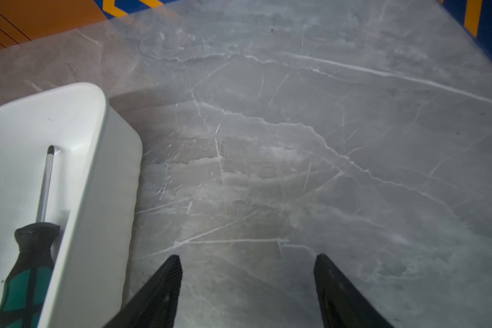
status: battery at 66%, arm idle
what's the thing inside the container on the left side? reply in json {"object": "screwdriver"}
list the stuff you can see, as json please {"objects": ["white bin", "screwdriver", "grey marble-look surface", "black gripper fingers"]}
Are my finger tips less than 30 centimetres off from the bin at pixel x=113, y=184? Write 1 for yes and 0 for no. 1
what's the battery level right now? 66%
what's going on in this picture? a gripper is over a grey marble-look surface, with a white bin holding a screwdriver off to the left.
